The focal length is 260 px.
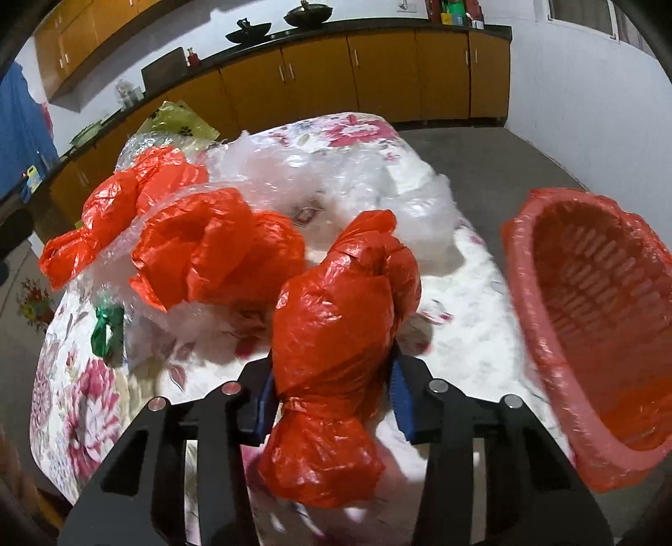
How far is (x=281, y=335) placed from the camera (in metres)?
0.09

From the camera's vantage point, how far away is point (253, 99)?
1.24m

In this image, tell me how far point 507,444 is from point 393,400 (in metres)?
0.05

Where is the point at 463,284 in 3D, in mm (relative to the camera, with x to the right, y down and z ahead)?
(77, 7, 142)

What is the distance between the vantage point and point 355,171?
0.18 metres

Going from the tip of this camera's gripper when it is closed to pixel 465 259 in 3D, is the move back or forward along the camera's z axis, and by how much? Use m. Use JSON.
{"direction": "forward", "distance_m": 0.024}

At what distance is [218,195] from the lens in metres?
0.11

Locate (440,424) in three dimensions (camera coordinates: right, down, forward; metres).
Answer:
(0.030, 0.043, 0.060)

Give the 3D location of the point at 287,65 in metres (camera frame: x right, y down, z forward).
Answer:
(-0.274, -1.184, 1.110)

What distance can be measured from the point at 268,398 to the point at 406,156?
26.9cm

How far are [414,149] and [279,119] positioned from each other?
2.728 ft

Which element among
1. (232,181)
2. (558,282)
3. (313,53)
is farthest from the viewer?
(313,53)

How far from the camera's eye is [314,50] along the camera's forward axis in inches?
41.71

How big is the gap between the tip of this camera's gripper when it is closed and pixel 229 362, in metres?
0.07

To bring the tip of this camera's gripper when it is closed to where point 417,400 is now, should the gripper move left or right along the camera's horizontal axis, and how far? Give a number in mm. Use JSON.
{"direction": "right", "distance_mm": 25}

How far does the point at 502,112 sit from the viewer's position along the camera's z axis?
4.464 ft

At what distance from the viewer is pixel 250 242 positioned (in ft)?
0.38

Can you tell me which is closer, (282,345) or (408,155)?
(282,345)

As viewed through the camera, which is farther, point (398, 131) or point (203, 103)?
point (398, 131)

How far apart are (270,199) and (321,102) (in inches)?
59.25

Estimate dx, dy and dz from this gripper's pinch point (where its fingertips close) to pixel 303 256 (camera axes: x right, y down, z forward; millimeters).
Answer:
(-20, -46, 19)

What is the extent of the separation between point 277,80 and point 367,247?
1583 millimetres

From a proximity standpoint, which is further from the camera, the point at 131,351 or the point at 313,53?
the point at 313,53

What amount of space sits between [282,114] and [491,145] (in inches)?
51.86

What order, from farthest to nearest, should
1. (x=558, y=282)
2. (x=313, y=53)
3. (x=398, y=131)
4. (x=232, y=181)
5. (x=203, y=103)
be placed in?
(x=398, y=131) → (x=203, y=103) → (x=313, y=53) → (x=558, y=282) → (x=232, y=181)

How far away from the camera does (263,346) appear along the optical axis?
0.469 feet

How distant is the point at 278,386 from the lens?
8.7cm
